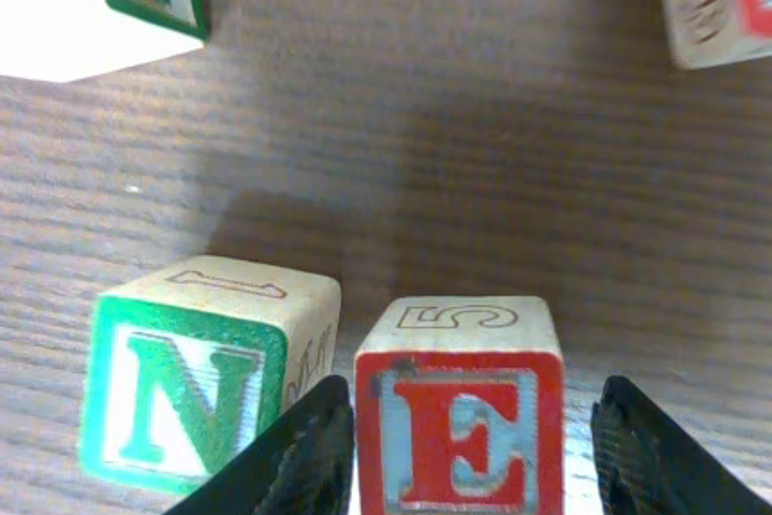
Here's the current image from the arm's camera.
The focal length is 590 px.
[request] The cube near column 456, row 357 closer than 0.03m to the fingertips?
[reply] yes
